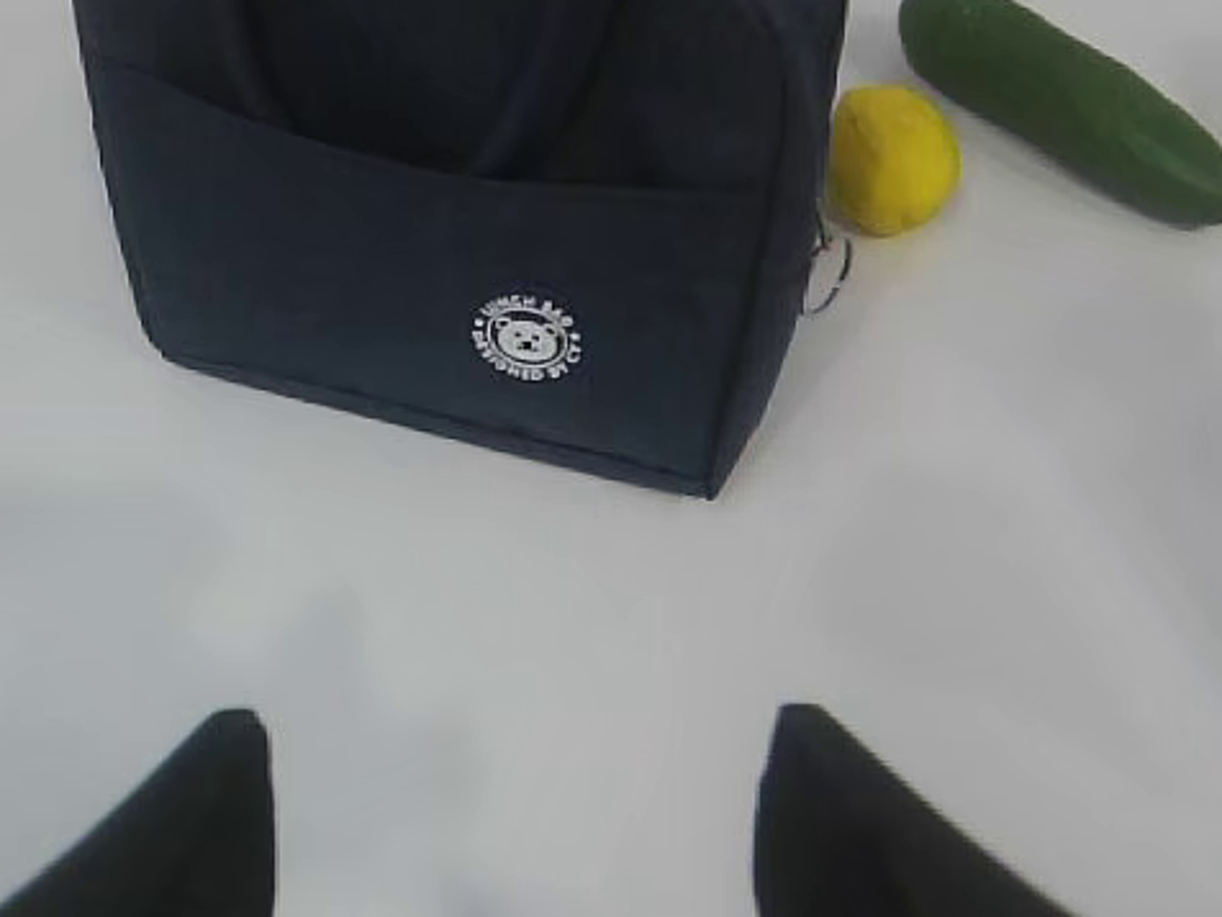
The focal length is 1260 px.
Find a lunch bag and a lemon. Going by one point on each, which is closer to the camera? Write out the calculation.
Lunch bag: pixel (442, 175), depth ≈ 35.3 cm
Lemon: pixel (894, 155), depth ≈ 48.7 cm
Compare the depths: 35.3 < 48.7
Answer: lunch bag
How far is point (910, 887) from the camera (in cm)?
8.5
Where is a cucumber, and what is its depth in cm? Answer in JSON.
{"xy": [1069, 65], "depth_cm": 51.3}
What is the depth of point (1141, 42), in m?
0.58
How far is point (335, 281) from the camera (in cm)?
40.2
